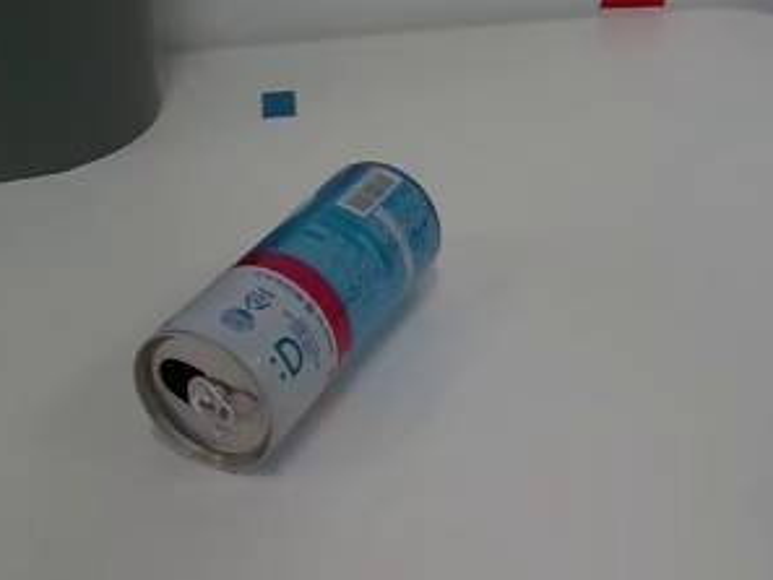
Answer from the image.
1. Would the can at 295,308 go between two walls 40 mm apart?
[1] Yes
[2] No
2
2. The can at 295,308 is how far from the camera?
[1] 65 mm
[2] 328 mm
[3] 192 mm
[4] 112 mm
2
